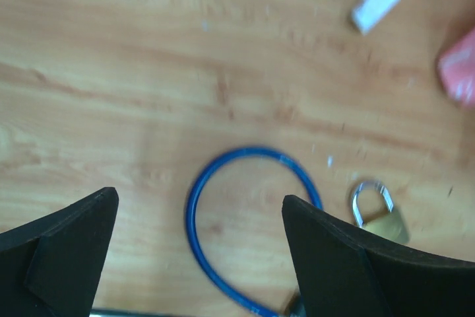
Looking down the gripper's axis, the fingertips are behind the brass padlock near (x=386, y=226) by 96 millimeters.
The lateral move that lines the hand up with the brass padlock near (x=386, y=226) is 244 millimeters to the right.
